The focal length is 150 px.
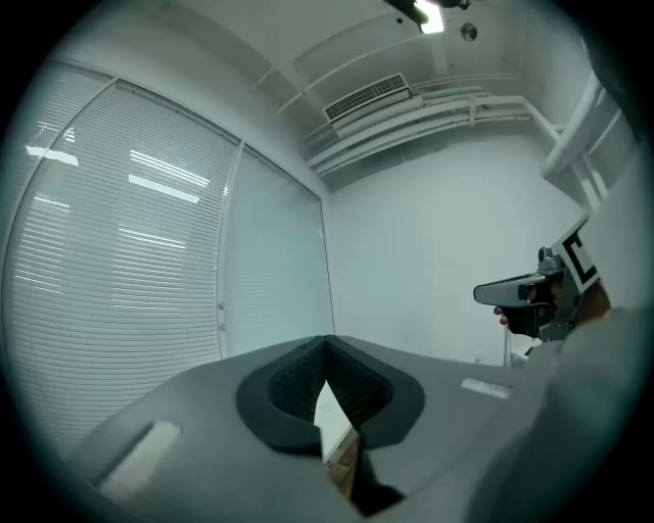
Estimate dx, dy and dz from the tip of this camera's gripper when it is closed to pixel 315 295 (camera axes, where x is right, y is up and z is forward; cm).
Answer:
(-12.0, -27.6, 128.2)

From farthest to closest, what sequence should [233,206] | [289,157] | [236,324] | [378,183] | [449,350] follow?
1. [378,183]
2. [289,157]
3. [449,350]
4. [233,206]
5. [236,324]

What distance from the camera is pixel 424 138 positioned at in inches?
60.18

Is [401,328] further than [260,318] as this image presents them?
Yes

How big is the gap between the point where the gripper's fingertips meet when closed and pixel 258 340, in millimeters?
935

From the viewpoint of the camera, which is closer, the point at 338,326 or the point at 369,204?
the point at 338,326

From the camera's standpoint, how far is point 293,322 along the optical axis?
1.10 metres

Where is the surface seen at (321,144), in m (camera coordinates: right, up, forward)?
(-0.084, 1.625, 1.861)

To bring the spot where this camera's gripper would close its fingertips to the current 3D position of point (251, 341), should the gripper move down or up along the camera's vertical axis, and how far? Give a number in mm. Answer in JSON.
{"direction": "down", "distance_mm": 425}

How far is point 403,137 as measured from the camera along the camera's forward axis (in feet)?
4.50

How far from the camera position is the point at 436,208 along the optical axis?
1368mm

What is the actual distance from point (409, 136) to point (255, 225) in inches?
73.98

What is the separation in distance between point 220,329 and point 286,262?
66.8 centimetres

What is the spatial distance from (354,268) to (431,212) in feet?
3.38

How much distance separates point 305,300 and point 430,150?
2.28 meters

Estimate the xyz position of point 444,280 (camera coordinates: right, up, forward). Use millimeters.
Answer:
(1089, -190, 1232)

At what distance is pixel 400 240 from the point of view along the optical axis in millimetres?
1514

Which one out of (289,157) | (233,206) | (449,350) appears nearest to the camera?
(233,206)

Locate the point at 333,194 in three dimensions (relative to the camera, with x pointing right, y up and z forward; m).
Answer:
(0.090, 0.944, 2.109)

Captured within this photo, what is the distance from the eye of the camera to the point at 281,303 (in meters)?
1.04

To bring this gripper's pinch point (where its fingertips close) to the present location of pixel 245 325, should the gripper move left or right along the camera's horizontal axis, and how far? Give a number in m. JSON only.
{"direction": "left", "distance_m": 0.475}

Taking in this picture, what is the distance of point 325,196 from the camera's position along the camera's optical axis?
1.95 metres

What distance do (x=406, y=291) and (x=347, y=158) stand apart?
5.403ft

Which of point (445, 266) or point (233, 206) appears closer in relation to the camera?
point (233, 206)

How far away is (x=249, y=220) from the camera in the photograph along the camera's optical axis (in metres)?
0.95

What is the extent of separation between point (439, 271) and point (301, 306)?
4.266 ft

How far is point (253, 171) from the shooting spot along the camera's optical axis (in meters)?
1.04
